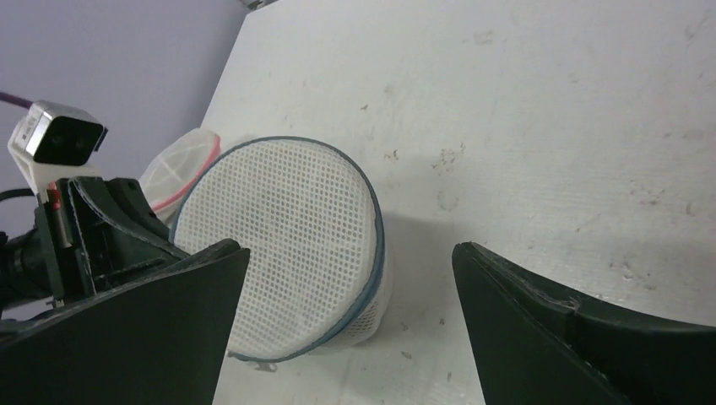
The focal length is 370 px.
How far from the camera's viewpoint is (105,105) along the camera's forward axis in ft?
2.203

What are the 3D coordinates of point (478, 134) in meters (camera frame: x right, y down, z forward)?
(0.121, -0.066, 0.360)

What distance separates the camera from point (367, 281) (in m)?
0.232

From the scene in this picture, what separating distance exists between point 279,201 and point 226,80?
1.988 feet

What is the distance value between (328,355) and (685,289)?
29.5cm

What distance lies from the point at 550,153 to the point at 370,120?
21.8 centimetres

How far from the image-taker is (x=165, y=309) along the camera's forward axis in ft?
0.285

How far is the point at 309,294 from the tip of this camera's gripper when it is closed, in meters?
0.102

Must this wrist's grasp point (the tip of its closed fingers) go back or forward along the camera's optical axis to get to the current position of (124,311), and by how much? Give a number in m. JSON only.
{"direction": "back", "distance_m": 0.075}

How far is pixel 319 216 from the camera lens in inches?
9.73

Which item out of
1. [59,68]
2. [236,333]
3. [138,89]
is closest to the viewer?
[236,333]

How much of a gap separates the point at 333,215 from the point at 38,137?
224mm

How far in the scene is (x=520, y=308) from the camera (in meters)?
0.092

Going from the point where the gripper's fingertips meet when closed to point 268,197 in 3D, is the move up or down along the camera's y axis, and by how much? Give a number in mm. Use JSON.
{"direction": "up", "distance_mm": 22}

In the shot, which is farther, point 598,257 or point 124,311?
point 598,257

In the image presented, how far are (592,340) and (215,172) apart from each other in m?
0.256

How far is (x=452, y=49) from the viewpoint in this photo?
1.377ft

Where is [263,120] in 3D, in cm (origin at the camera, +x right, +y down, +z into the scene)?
(-15.5, -13.7, 61.4)

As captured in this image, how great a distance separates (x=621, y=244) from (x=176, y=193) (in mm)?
482

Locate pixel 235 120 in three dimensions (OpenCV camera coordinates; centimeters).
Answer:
(-22.2, -15.1, 67.5)

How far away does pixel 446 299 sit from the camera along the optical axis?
1.055ft

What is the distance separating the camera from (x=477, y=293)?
0.399 feet

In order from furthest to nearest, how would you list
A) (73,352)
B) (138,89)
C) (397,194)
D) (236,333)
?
(138,89), (397,194), (236,333), (73,352)

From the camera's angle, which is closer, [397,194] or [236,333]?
[236,333]

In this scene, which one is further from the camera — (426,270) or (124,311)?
(426,270)

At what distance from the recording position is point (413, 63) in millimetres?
449

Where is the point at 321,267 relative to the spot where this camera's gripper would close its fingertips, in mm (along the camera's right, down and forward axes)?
(-19, 24, 91)
